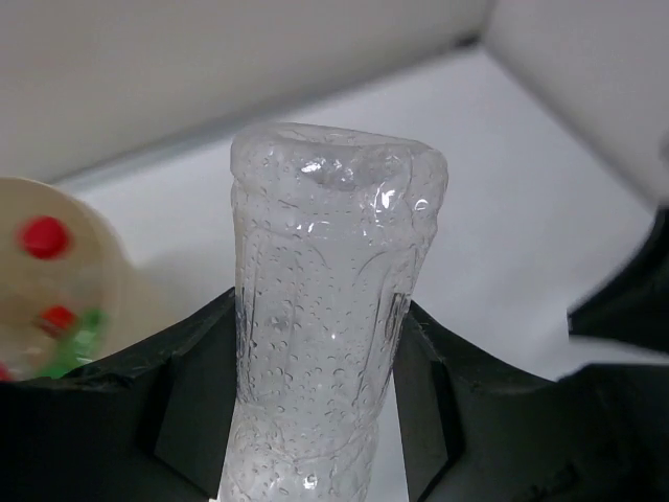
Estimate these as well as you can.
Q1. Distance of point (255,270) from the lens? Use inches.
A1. 4.9

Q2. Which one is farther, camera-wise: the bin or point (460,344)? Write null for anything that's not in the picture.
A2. bin

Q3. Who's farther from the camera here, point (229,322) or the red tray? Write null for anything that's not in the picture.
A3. null

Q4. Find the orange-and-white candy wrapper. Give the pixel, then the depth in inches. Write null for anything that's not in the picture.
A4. null

